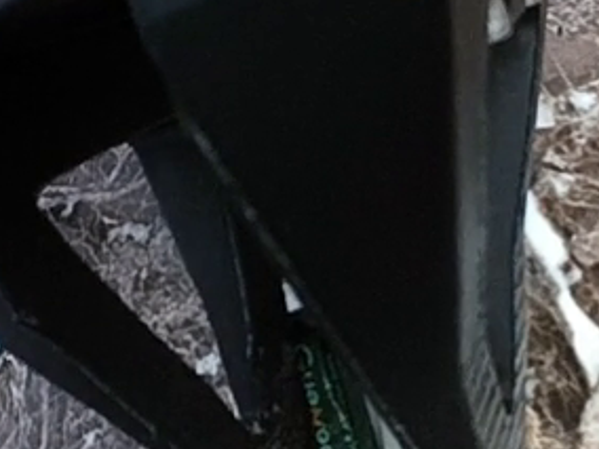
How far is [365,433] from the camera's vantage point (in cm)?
11.0

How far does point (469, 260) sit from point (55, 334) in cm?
4.5

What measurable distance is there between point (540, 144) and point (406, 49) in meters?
0.108

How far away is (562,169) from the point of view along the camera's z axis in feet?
0.443

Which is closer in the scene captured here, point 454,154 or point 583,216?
point 454,154

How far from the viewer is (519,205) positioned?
86 millimetres

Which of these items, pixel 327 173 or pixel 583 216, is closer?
pixel 327 173

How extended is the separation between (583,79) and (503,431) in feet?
0.288

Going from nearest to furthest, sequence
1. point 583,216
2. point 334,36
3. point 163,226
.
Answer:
point 334,36
point 583,216
point 163,226

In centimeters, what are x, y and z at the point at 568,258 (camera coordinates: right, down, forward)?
(5.0, 0.7, 12.7)

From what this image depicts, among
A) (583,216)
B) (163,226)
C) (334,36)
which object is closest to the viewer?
(334,36)

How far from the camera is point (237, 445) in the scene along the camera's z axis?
0.309 feet

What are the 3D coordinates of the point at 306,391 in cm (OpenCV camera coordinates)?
(0.1, 2.6, 11.0)

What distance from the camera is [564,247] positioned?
0.129 m

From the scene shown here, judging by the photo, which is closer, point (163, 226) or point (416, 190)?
point (416, 190)

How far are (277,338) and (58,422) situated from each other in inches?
3.86

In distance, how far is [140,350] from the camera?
0.083 m

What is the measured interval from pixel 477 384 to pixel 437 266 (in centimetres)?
2.0

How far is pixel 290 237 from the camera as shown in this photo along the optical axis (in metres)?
0.054

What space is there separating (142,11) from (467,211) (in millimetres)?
26

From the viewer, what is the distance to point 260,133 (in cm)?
4.7

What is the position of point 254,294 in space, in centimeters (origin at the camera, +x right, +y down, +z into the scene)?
(-0.7, 1.0, 10.6)

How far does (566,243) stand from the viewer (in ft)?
0.423
